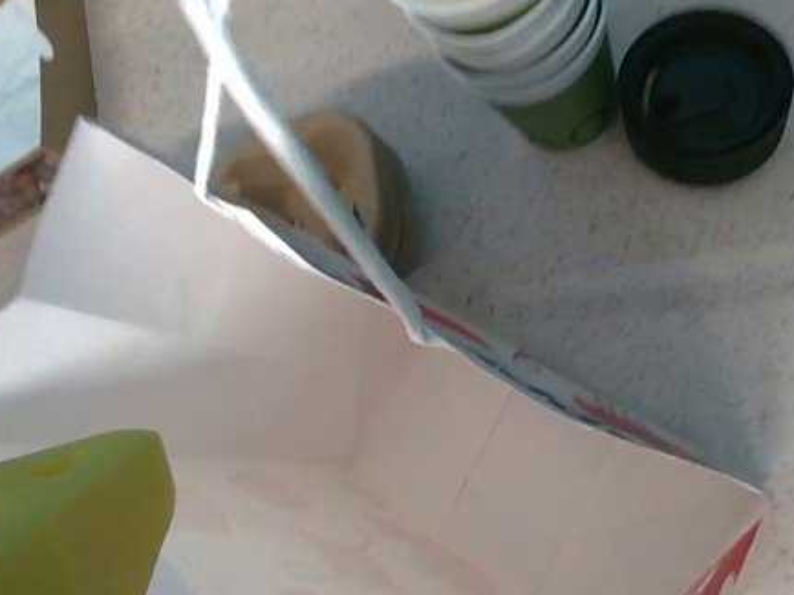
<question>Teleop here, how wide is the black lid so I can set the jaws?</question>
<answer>8.7 centimetres</answer>
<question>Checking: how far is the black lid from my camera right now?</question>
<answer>39.0 centimetres</answer>
